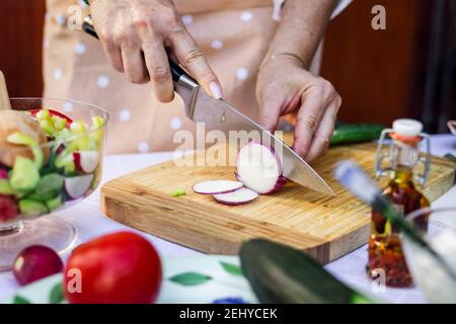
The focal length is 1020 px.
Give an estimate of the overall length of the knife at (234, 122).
I make the knife at (234, 122) about 29.9 centimeters.
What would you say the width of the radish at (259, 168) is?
roughly 4.6 centimeters
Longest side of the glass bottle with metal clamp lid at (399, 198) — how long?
Roughly 13.3 centimeters at its longest.
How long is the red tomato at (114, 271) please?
It measures roughly 7.1 centimeters.
